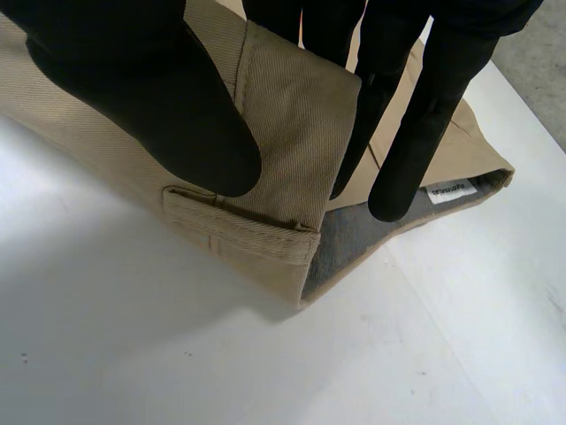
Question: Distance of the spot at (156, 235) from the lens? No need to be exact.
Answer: 0.17 m

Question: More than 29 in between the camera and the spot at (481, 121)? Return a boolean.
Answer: False

